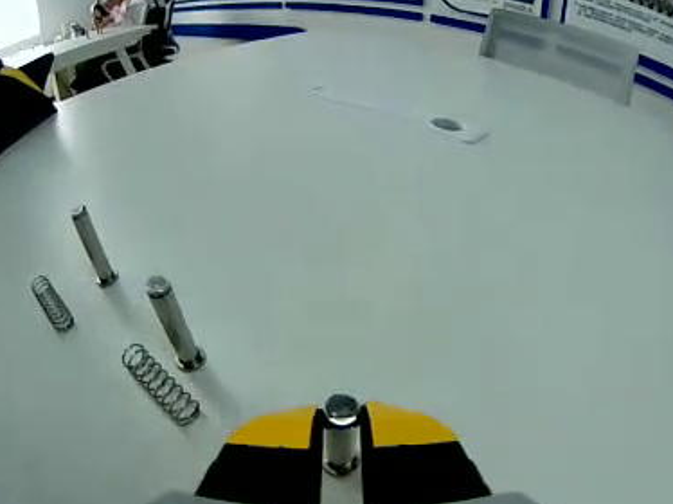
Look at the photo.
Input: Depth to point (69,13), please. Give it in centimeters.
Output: 278.6
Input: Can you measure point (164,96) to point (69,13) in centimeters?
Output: 420.8
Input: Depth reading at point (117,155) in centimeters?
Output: 37.4
